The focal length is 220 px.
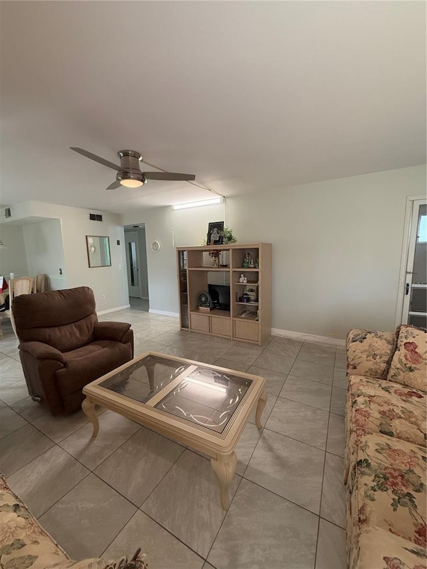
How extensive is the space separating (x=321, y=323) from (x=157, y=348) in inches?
100

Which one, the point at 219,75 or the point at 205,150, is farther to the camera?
the point at 205,150

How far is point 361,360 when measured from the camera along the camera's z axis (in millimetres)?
1756

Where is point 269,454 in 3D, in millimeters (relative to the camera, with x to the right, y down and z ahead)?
(407, 1227, 1606)

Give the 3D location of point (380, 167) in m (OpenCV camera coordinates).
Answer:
(2.05, -1.43, 2.73)

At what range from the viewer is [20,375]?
2.67 metres

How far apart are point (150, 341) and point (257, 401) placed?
7.86 ft

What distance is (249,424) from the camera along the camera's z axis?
74.5 inches

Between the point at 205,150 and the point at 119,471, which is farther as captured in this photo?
the point at 205,150

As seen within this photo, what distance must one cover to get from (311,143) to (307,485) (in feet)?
8.83

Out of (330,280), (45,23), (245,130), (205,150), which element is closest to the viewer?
(45,23)

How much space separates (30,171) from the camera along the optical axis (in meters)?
2.69

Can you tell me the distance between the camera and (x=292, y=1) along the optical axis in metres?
0.93

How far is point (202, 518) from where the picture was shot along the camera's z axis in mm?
1230

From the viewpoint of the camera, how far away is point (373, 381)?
162cm

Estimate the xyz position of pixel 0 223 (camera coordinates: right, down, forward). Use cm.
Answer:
(-459, -131, 480)

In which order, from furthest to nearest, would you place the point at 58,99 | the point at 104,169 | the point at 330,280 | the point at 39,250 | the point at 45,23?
1. the point at 39,250
2. the point at 330,280
3. the point at 104,169
4. the point at 58,99
5. the point at 45,23

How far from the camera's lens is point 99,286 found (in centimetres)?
530

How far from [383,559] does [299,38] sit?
6.90ft

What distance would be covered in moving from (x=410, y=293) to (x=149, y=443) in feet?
11.3

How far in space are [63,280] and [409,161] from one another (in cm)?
601

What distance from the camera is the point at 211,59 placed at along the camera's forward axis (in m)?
1.19
